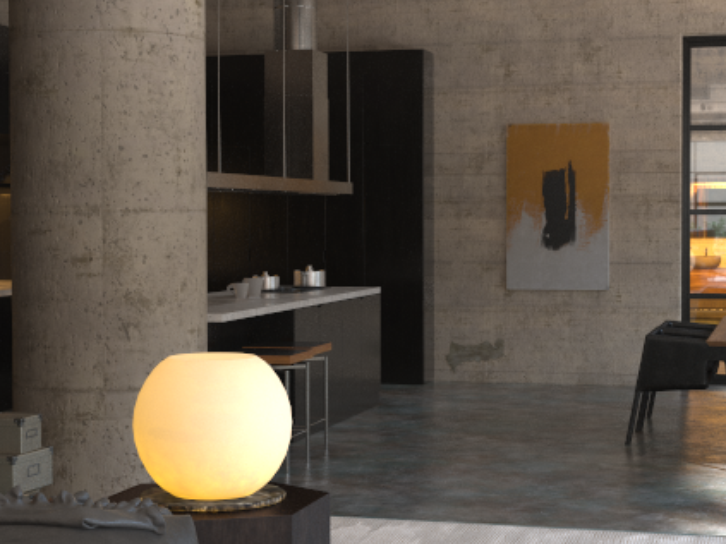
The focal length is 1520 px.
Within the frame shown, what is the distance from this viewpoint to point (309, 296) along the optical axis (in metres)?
10.9

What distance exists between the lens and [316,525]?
4425 mm

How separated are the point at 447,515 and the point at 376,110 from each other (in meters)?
6.61

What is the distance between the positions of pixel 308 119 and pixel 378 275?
104 inches

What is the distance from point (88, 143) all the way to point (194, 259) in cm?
88

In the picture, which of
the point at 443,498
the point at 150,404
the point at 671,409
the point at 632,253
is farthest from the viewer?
the point at 632,253

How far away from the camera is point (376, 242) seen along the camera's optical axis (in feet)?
45.2

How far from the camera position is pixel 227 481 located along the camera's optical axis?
429 centimetres

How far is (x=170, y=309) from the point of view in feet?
26.9

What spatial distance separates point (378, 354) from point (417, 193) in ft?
6.66

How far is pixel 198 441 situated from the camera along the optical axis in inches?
167

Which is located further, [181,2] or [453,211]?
[453,211]

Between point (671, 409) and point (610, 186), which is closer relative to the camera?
point (671, 409)

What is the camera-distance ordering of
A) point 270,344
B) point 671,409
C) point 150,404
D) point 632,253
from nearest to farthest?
point 150,404 → point 270,344 → point 671,409 → point 632,253

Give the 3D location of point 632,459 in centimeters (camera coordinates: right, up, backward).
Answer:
(168, -117, -948)

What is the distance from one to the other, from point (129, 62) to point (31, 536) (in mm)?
5148

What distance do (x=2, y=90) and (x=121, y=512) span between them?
9.01 meters

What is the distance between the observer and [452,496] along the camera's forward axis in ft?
27.0

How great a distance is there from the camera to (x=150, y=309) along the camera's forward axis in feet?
26.7

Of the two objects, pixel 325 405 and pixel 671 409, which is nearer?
pixel 325 405

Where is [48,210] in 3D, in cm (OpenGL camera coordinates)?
(-167, 33, -810)

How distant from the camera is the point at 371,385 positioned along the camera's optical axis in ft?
39.5

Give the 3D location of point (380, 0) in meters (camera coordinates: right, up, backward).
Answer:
(0.16, 2.52, -14.12)
